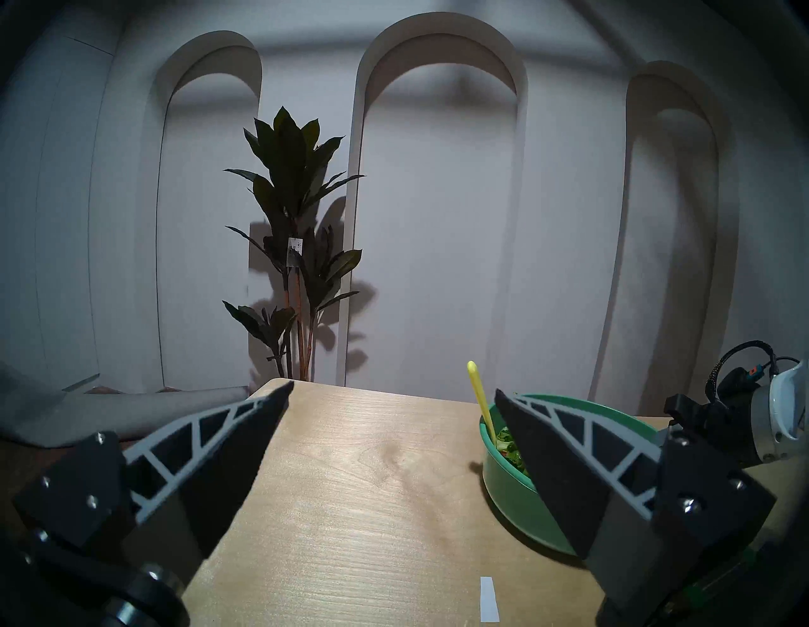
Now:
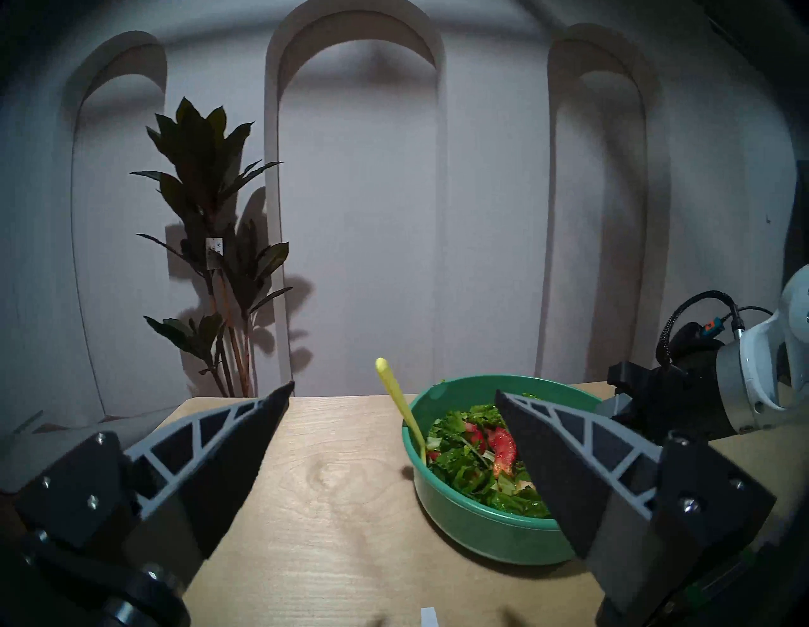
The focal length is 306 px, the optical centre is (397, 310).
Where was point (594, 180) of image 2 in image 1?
[665, 218]
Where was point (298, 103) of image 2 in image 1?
[382, 119]
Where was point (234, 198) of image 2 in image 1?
[316, 204]
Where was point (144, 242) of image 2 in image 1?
[230, 234]
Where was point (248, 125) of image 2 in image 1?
[338, 139]
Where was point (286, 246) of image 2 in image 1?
[358, 253]
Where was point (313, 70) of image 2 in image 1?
[400, 88]
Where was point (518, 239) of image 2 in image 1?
[585, 268]
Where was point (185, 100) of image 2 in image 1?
[283, 110]
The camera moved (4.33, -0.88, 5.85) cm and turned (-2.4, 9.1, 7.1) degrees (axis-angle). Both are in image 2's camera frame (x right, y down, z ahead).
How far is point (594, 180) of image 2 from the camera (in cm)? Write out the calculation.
Match in image 1: (665, 218)
Lens distortion: too large to triangulate
Depth by eye ≈ 158.3 cm
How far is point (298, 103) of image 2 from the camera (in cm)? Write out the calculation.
Match in image 1: (382, 119)
Lens distortion: too large to triangulate
Depth by eye ≈ 139.1 cm
